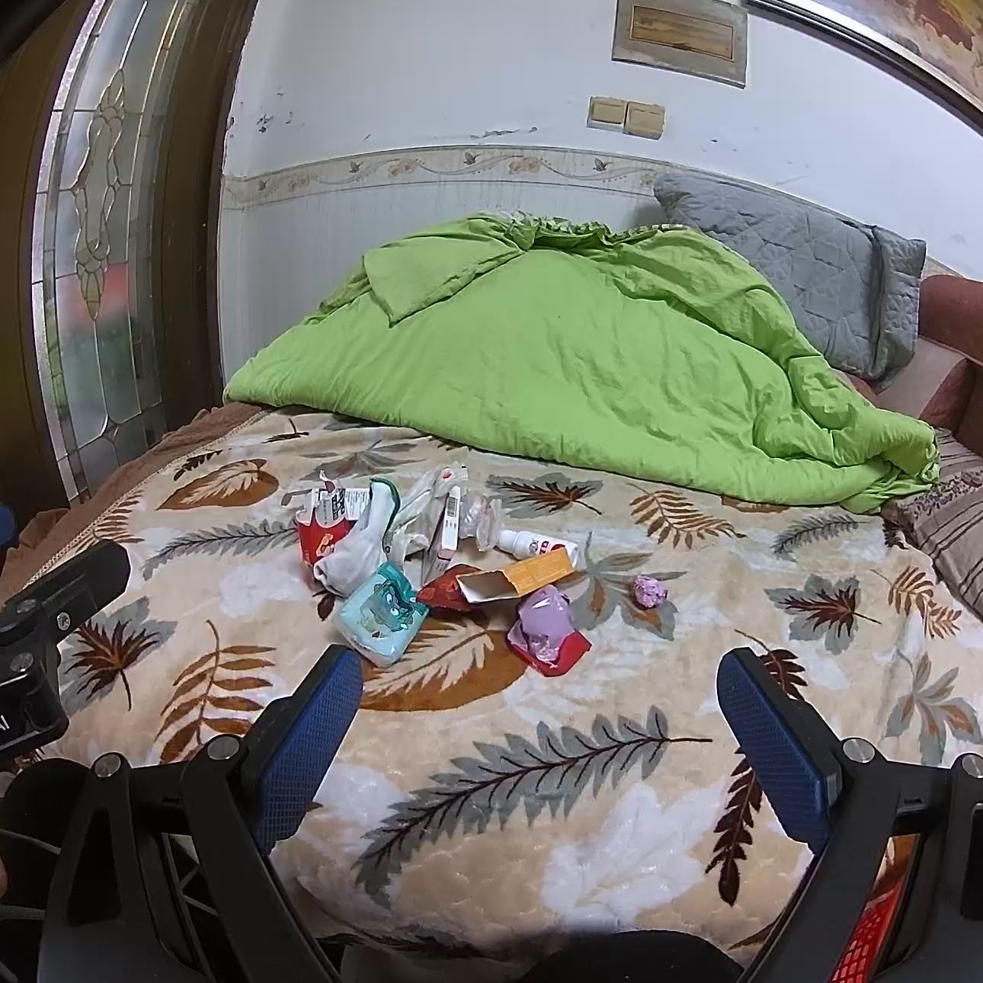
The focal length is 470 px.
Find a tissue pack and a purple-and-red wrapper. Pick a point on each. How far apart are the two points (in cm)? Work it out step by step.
Tissue pack: at (385, 614), depth ≈ 32.7 cm
Purple-and-red wrapper: at (549, 629), depth ≈ 34.8 cm
Offset in the image plane ≈ 12.2 cm
Depth offset = 34.8 - 32.7 = 2.1 cm
Total distance = sqrt(offset in the image plane^2 + depth offset^2) = sqrt(12.2^2 + 2.1^2) = 12.4 cm
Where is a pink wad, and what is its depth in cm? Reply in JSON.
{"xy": [652, 593], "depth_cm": 42.0}
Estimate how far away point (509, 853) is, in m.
0.22
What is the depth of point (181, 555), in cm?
37.9
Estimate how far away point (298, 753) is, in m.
0.08
